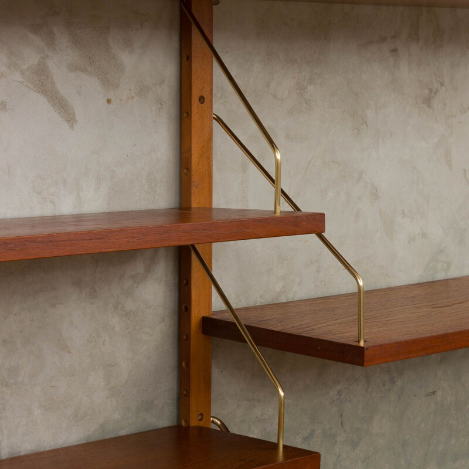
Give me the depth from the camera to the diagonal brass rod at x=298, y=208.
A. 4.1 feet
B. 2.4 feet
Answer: A
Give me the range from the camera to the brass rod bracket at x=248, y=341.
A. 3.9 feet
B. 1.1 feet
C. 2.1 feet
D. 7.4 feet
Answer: A
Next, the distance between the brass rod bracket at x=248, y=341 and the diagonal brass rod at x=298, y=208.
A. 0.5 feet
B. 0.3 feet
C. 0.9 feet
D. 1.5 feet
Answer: A
